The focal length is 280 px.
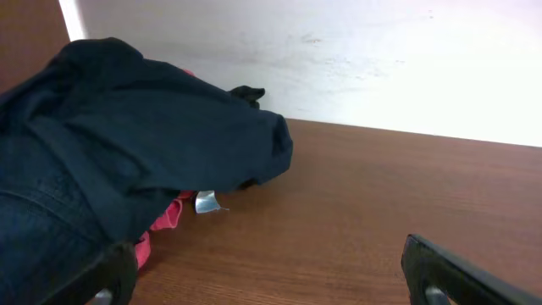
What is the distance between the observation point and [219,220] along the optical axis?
0.342 meters

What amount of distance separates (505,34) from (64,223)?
27.32 inches

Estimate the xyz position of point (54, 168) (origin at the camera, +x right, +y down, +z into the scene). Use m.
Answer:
(-0.190, 0.013, 0.238)

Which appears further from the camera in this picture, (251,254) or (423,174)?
(423,174)

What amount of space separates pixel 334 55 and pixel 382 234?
364 millimetres

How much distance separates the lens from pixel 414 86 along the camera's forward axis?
21.77 inches

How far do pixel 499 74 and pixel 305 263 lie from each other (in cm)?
52.7

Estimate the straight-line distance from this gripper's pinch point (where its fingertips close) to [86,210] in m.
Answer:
0.205

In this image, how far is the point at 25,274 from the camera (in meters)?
0.202

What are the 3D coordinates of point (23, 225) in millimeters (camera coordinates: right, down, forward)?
(-193, 56, 211)

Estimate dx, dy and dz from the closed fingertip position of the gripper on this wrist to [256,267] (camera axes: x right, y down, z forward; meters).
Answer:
(-0.015, 0.085, 0.191)

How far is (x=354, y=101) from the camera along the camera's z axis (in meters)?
0.588

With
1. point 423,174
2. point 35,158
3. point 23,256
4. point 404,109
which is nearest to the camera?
point 23,256

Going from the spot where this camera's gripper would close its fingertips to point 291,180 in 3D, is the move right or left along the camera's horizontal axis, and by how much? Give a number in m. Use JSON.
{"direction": "right", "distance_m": 0.032}

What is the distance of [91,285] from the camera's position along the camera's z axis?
71 millimetres

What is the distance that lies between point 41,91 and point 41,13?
383mm

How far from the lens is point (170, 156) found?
273 millimetres

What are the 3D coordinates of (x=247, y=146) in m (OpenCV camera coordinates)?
(-0.027, -0.008, 0.315)

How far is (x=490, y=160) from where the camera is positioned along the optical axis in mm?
510

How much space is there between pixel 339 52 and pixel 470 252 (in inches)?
15.81

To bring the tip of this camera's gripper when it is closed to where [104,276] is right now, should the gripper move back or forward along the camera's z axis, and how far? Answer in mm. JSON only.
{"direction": "back", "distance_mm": 19}

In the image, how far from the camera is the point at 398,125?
1.962ft

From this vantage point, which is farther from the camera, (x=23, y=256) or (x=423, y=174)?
(x=423, y=174)

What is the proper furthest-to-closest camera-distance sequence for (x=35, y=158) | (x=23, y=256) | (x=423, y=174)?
(x=423, y=174) > (x=35, y=158) > (x=23, y=256)

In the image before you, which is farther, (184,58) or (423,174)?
(184,58)

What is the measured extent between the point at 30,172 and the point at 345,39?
0.518m

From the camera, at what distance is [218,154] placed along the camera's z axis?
0.293 m
